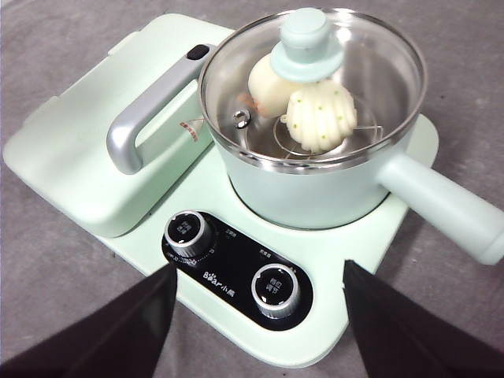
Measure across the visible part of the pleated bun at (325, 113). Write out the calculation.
Physical size ~ 5.2 cm
Opposite edges: (290, 131), (353, 100)
Size in the image = sqrt((353 - 290)**2 + (131 - 100)**2) = 70 px
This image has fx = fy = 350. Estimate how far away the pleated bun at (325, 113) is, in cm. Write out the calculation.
Distance = focal length * physical size / size in the image = 350 * 5.2 / 70 = 26.0 cm
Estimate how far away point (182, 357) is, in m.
0.298
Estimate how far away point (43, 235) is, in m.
0.386
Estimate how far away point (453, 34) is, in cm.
46.8
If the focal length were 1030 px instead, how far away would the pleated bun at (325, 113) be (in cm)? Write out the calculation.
Distance = focal length * physical size / size in the image = 1030 * 5.2 / 70 = 76.5 cm
